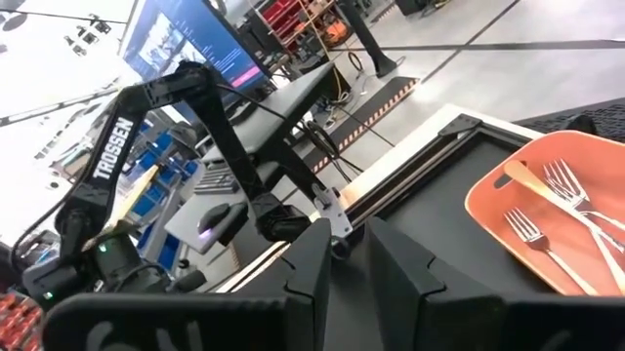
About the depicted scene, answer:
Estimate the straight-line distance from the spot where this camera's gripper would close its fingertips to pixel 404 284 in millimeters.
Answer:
39

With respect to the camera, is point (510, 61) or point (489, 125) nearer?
point (489, 125)

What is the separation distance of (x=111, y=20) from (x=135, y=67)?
2.218m

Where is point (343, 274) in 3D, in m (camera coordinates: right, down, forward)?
(0.048, 0.166, 0.545)

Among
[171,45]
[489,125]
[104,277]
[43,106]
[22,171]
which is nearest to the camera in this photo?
[104,277]

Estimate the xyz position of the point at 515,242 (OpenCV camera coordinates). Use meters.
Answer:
(0.232, 0.075, 0.366)

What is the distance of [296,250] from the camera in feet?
0.263

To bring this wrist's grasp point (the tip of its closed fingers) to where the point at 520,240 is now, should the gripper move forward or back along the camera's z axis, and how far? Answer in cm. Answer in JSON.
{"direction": "forward", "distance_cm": 25.8}

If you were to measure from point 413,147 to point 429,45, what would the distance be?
3.016 metres

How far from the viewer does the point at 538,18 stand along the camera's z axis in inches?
88.17

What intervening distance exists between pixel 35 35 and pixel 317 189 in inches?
135.37

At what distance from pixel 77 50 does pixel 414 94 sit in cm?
306.9

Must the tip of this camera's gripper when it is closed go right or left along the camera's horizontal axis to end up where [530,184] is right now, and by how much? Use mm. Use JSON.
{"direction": "right", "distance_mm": 231}

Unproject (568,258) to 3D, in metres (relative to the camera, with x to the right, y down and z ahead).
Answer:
(0.269, 0.086, 0.334)

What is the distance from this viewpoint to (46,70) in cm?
290.0

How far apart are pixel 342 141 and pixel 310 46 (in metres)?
2.291

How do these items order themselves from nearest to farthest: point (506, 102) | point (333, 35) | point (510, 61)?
point (506, 102), point (510, 61), point (333, 35)

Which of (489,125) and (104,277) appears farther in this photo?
(489,125)

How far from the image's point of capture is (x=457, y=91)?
2256mm

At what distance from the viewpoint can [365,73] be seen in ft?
12.585

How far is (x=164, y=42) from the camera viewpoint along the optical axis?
1.061 meters

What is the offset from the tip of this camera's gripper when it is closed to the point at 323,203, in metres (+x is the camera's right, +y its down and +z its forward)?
(0.008, 0.036, 0.580)

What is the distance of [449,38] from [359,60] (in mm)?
1404

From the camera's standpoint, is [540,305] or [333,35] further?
[333,35]

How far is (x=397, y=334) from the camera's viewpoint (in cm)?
8.3

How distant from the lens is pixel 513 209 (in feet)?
1.280

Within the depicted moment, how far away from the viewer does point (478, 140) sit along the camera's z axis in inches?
21.63
